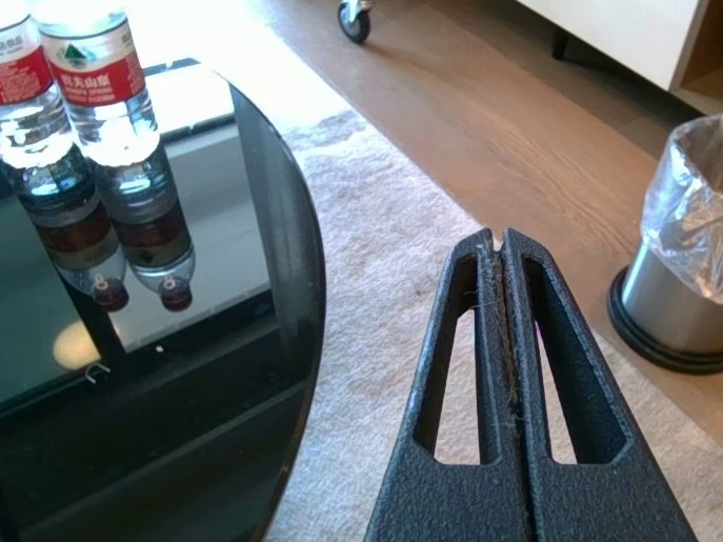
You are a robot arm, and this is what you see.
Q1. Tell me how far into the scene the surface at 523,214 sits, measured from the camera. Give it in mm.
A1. Close to 1223 millimetres.

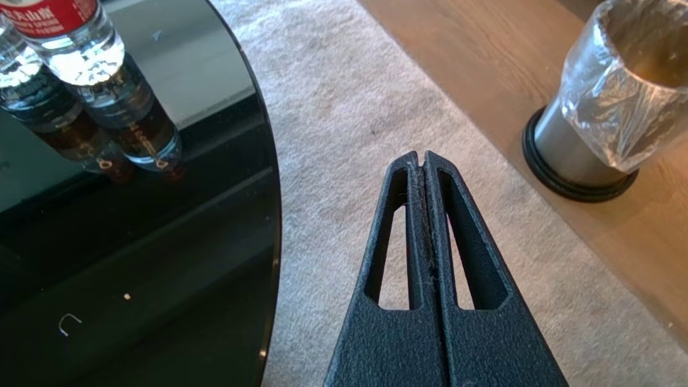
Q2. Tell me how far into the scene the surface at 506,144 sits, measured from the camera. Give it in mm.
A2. Close to 913 millimetres.

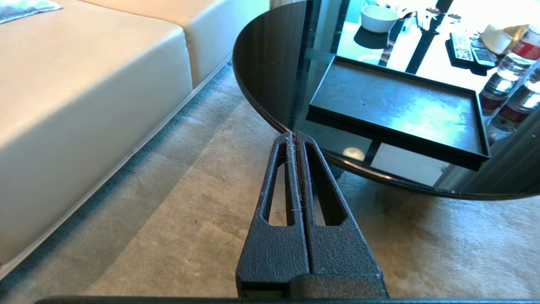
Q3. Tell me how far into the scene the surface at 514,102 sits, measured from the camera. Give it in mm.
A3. Close to 673 millimetres.

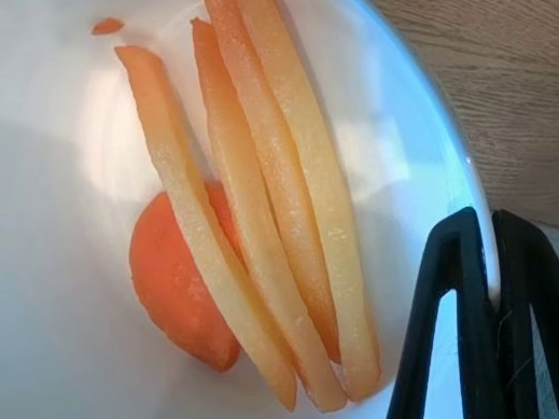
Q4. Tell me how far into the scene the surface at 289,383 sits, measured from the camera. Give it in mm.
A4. Close to 149 millimetres.

